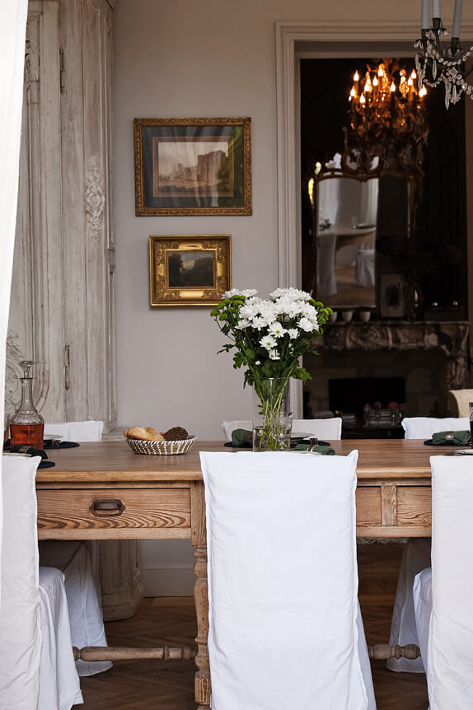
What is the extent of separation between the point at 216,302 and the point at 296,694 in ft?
8.68

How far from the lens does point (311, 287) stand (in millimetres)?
9550

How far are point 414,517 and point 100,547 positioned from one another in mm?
1970

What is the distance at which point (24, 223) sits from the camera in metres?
5.10

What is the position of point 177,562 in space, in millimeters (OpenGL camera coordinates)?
(-286, -1011, -5476)

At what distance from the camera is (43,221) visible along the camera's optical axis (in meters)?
5.06

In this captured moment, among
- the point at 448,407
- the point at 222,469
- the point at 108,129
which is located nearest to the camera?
the point at 222,469

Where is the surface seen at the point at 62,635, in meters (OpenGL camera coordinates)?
(-0.54, -0.87, -3.50)

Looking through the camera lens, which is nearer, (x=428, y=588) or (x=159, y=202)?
(x=428, y=588)

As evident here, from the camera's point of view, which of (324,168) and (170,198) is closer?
(170,198)

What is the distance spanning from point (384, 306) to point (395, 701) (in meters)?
5.96

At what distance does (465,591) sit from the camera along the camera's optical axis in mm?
3137

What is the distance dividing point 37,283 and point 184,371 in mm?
885

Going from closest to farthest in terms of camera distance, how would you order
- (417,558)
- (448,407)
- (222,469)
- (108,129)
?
(222,469) → (417,558) → (108,129) → (448,407)

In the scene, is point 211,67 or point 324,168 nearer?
point 211,67

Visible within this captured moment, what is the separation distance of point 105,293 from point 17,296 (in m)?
0.39

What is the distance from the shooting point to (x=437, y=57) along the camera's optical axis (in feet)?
12.7

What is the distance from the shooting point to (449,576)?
3.14 m

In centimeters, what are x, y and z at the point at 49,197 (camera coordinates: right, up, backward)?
(-83, 70, -508)

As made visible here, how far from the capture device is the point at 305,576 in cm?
315

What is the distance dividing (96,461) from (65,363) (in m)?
1.50

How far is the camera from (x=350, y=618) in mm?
3162

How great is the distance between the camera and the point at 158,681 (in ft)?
13.0
